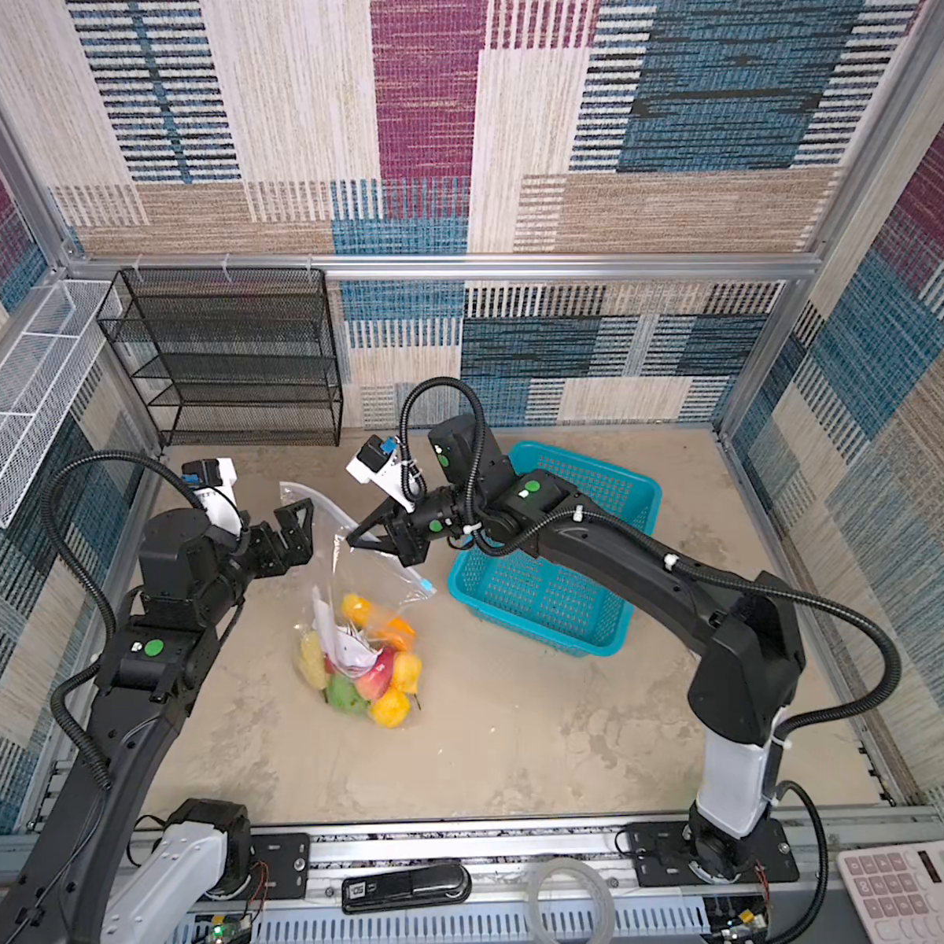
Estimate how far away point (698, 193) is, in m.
0.893
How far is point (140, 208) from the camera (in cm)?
89.2
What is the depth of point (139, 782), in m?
0.466
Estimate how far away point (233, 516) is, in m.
0.732
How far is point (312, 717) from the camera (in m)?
0.871
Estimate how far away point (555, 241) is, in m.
0.956
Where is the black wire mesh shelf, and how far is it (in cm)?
(203, 348), 110.3 cm
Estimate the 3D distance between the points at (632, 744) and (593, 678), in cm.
10.3
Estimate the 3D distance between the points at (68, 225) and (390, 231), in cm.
49.1
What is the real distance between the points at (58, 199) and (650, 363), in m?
1.030
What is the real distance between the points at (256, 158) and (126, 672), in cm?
70.6
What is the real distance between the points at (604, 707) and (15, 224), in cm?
110.2
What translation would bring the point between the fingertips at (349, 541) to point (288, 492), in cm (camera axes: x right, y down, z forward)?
-8.8, -6.2, 5.0
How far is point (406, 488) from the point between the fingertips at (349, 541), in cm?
12.2
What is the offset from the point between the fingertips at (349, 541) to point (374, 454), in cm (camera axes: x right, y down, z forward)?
3.7, -10.5, -8.0
